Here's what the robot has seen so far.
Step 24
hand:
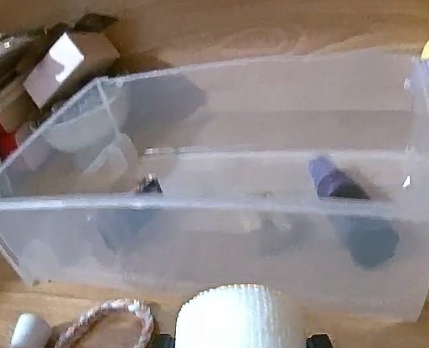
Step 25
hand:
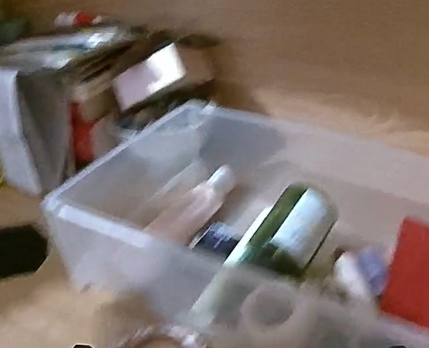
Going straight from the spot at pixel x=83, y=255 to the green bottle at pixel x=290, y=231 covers 131 mm.
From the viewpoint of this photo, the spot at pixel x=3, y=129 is 363 mm away.
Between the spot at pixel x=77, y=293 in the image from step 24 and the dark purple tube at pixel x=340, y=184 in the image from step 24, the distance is 175 mm.
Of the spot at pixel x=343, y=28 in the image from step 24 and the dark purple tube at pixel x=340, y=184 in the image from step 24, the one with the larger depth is the spot at pixel x=343, y=28 in the image from step 24.
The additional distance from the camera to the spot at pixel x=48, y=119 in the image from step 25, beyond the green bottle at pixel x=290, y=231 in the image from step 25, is 123 mm.
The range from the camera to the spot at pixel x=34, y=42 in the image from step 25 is 380 mm.
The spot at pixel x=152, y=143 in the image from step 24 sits 356 mm from the camera.
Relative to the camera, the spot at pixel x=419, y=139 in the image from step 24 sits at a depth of 233 mm.
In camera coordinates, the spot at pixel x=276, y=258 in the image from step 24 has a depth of 169 mm.
